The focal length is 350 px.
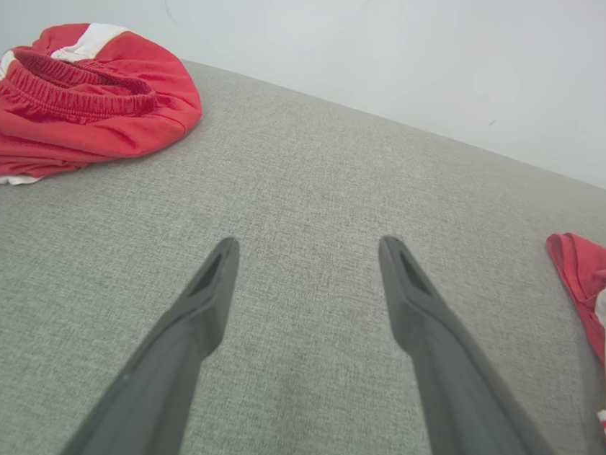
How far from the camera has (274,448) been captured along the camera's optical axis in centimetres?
14.7

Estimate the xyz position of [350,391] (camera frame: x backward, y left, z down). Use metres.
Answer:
(-0.168, -0.023, 0.080)

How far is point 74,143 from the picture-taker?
213 millimetres

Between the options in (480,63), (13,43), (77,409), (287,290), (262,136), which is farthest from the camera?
(13,43)

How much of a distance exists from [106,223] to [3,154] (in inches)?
2.79

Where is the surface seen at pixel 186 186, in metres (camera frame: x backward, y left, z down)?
(-0.239, 0.079, -0.028)

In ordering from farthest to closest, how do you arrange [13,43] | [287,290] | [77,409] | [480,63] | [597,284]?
[13,43], [480,63], [597,284], [287,290], [77,409]

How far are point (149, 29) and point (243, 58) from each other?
16.6 centimetres

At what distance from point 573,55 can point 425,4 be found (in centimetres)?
25.0

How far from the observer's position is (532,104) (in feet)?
1.925

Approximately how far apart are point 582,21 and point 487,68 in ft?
0.467

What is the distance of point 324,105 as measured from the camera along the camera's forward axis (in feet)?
1.391

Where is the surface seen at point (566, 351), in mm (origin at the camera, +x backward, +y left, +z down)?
(-209, -164, 77)

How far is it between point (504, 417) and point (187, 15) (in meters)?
0.684

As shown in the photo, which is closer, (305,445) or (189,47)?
(305,445)

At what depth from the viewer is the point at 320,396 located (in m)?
0.164

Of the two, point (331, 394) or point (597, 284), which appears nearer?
point (331, 394)

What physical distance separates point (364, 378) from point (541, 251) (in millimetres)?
198

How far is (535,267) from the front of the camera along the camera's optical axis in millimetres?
257

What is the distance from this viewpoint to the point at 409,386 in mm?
174

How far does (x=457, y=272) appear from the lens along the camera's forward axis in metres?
0.235

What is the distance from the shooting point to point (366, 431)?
15.8cm
